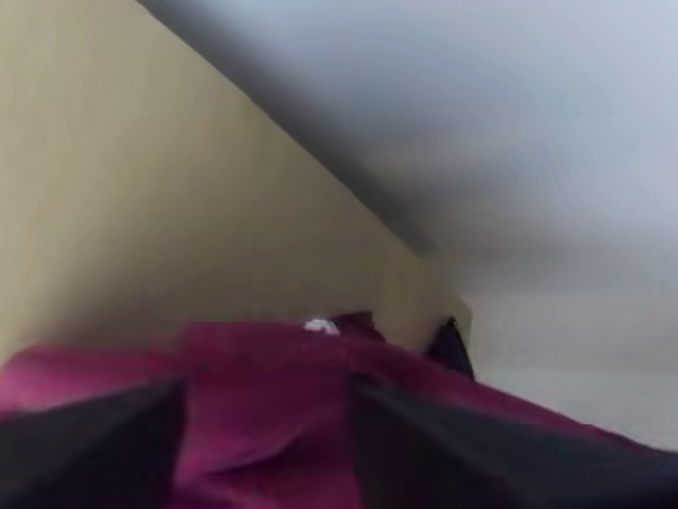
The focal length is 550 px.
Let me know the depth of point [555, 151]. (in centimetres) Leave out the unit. 63.8
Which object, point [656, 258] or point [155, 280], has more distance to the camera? point [656, 258]
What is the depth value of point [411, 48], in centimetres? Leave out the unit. 51.2
